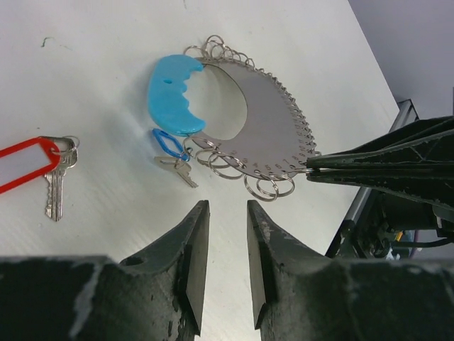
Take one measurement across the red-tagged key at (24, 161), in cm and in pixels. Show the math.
Actual size ≈ 2.1 cm
Endpoints: (17, 144), (32, 178)
Size in pixels = √((32 - 17)² + (178 - 144)²) = 37 px
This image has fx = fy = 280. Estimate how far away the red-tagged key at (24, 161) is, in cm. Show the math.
Depth = focal length · actual size / size in pixels = 280 · 2.1 / 37 = 15.9 cm
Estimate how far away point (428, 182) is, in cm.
12.1
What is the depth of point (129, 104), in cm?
20.8
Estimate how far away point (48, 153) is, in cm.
16.7
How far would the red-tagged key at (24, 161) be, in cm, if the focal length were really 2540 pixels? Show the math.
Depth = focal length · actual size / size in pixels = 2540 · 2.1 / 37 = 144.2 cm
